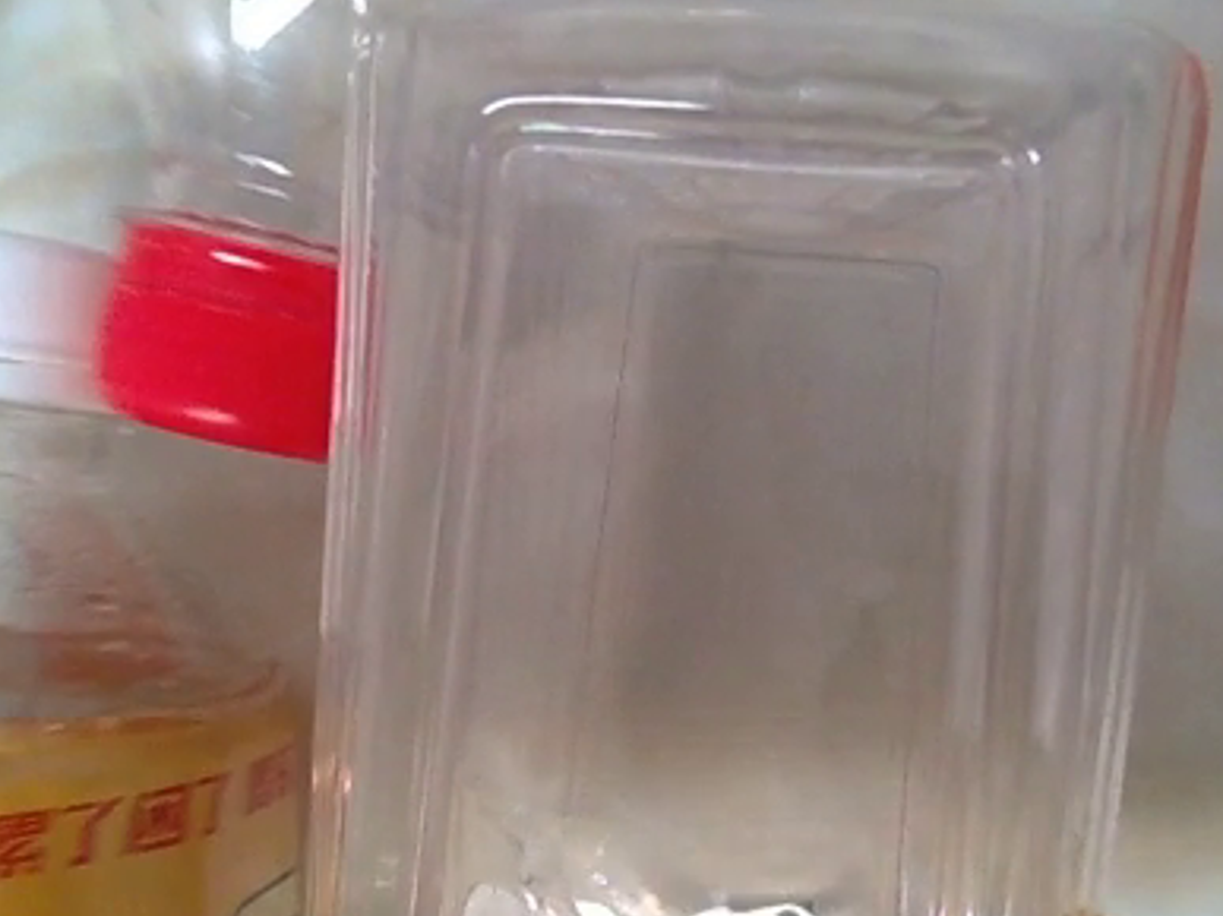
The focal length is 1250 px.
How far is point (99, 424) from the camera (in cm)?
12.7
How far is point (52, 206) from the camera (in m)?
0.162
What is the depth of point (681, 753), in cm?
15.1
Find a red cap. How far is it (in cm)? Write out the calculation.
Pixel: (216, 326)
Edges: (204, 436), (247, 238)
Size in pixels = sqrt((247 - 204)^2 + (436 - 238)^2) = 203 px
Physical size ≈ 1.9 cm
Depth = focal length * physical size / size in pixels = 1250 * 1.9 / 203 = 11.7 cm
